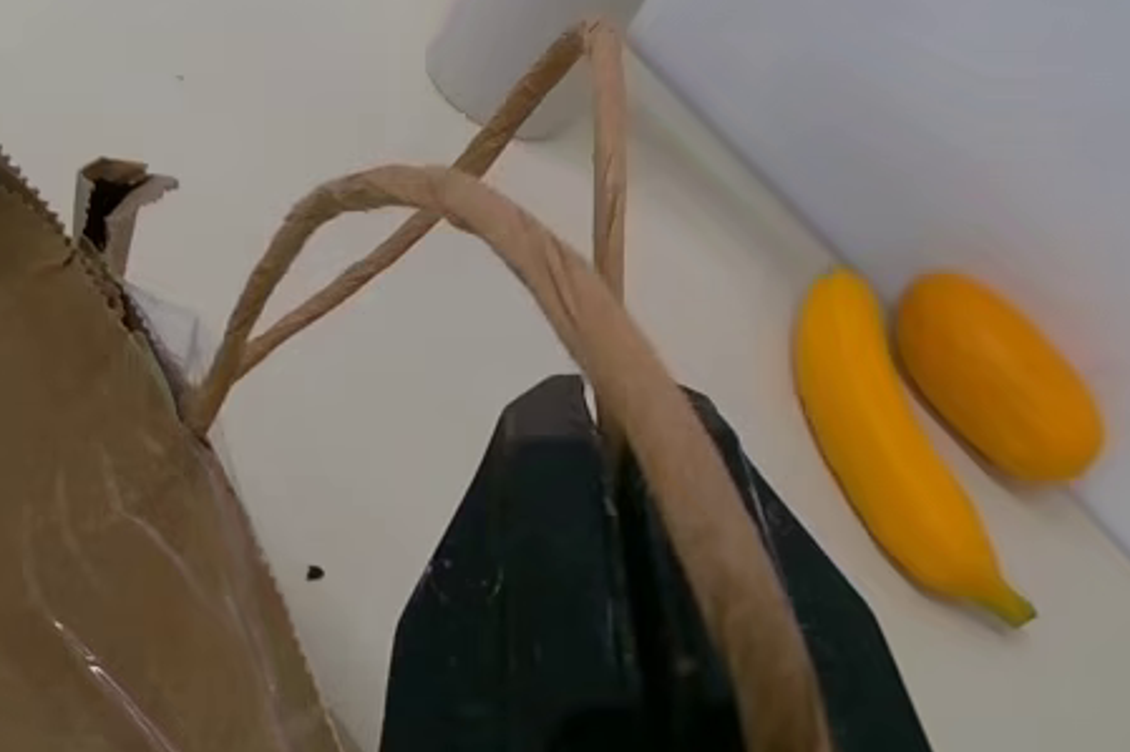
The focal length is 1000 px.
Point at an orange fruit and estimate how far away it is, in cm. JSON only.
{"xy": [995, 368], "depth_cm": 46.0}
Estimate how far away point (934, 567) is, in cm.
38.7
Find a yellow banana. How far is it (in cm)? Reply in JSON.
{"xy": [887, 441], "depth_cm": 40.6}
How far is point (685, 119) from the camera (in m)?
0.573
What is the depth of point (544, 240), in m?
0.071
